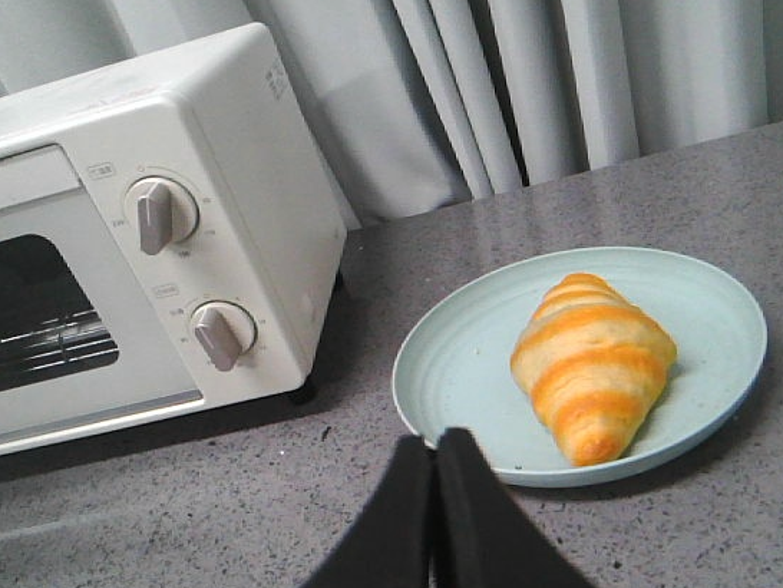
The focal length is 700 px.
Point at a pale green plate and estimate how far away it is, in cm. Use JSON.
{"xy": [455, 380], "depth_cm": 42.1}
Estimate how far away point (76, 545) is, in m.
0.394
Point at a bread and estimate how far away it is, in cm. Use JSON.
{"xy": [591, 367], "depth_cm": 33.5}
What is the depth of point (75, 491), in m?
0.439
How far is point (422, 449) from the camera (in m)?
0.104
